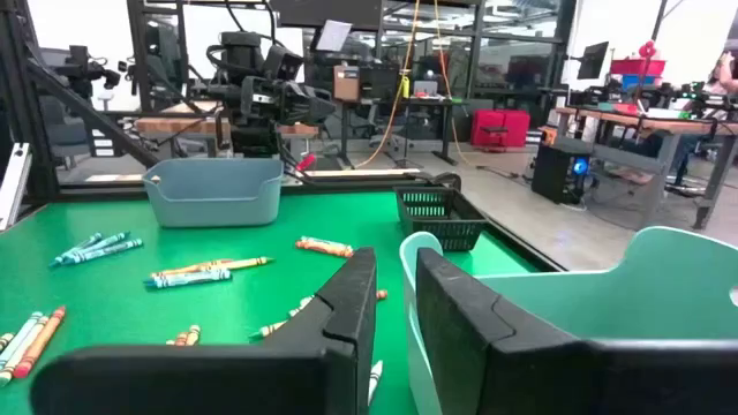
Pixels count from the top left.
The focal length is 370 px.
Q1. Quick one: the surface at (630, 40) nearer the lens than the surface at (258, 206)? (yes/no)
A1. No

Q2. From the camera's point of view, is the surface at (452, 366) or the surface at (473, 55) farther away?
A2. Given the surface at (473, 55) and the surface at (452, 366), the farther one from the lens is the surface at (473, 55).

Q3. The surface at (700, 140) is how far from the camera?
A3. The z-distance from the camera to the surface at (700, 140) is 3.08 m.

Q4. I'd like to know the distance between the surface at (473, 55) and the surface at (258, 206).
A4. Straight-line distance, the surface at (473, 55) to the surface at (258, 206): 5.15 m.

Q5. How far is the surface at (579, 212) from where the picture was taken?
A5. Looking through the camera, the surface at (579, 212) is about 3.21 m away.

